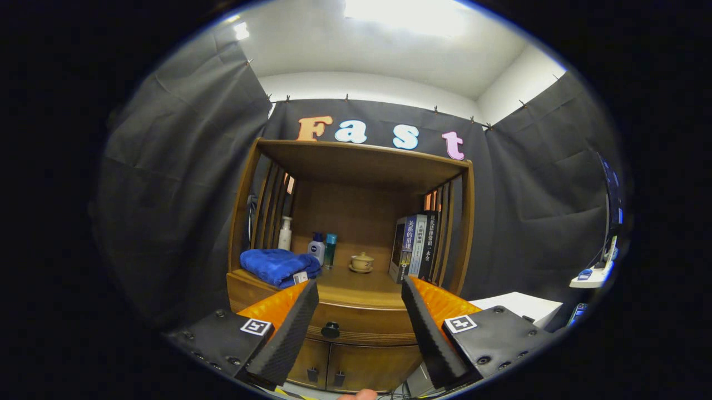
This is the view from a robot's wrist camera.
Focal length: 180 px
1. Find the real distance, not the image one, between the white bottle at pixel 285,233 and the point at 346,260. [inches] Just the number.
10.5
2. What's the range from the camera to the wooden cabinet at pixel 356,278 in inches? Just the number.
21.1
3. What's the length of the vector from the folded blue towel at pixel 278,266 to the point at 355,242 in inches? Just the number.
15.2
